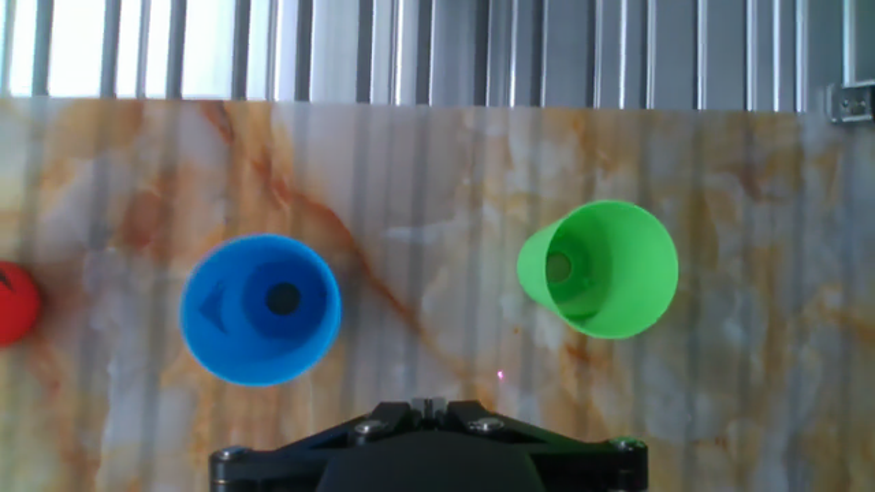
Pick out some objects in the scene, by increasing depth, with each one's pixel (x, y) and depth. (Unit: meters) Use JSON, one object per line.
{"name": "red round object", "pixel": [19, 297], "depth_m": 0.349}
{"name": "blue cup", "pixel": [259, 310], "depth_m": 0.395}
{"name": "green cup", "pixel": [607, 268], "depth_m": 0.408}

